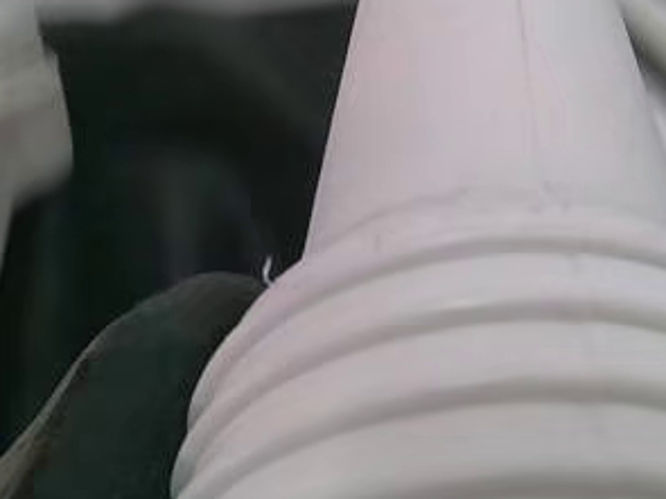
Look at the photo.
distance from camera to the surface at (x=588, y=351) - 5.9 cm
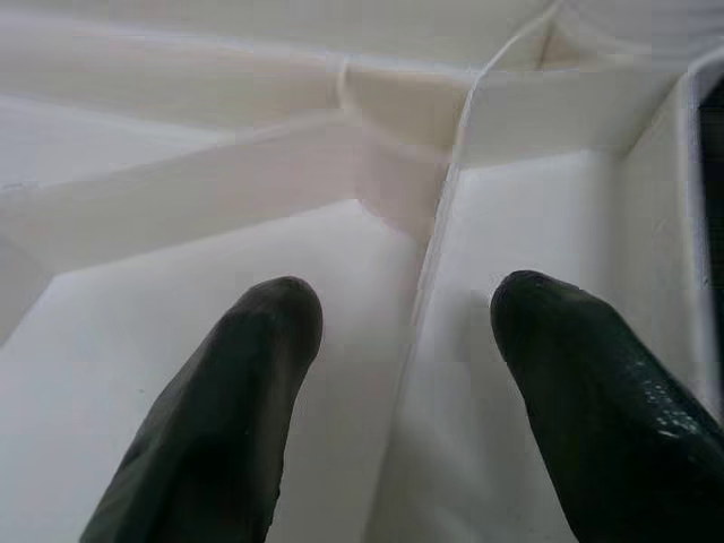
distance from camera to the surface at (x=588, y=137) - 14.1 cm
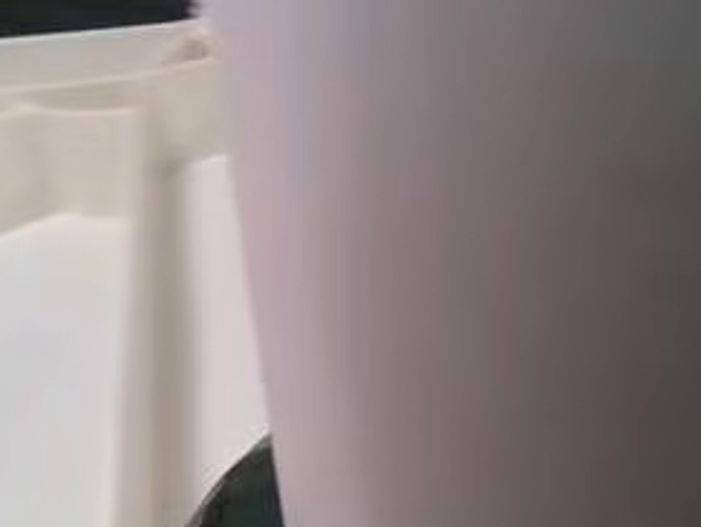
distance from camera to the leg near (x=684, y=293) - 4.7 cm
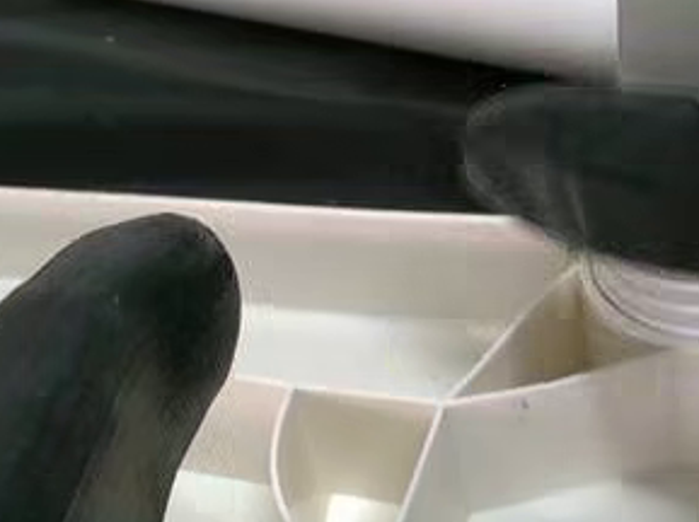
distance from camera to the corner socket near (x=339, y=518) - 20.1 cm
